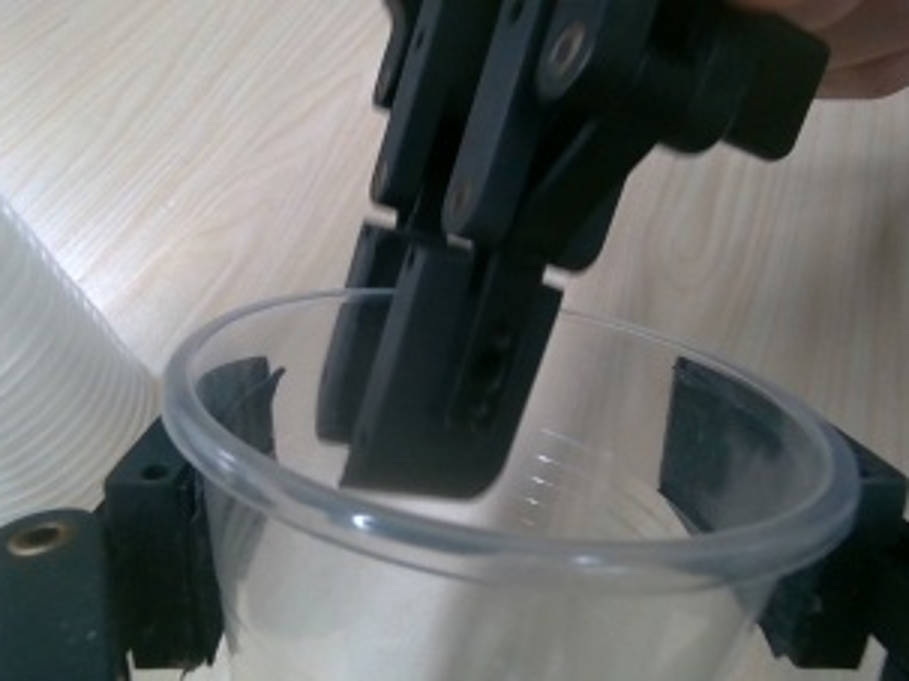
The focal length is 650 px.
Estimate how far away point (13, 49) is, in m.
0.415
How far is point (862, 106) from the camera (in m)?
0.239
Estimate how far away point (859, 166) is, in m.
0.220
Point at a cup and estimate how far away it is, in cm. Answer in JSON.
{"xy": [556, 598], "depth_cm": 5.8}
